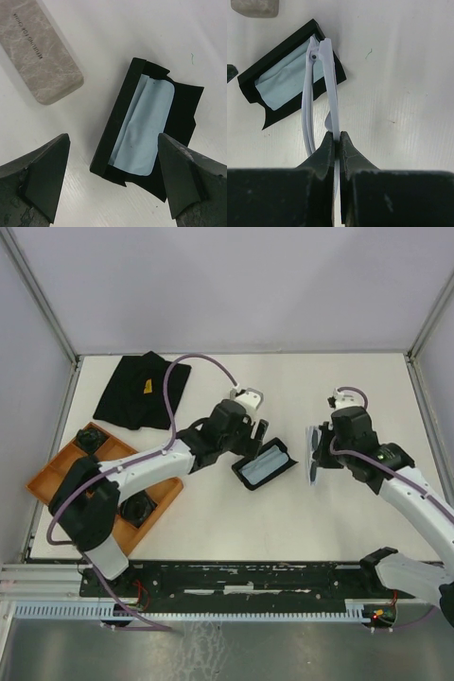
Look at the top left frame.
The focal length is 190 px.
the black case located at <116, 123> z-depth: 24 cm
closer to camera (the point at <205, 71> vs the point at <92, 171>): The point at <92, 171>
distance between the point at <88, 99> and the black case located at <116, 123>: 6 cm
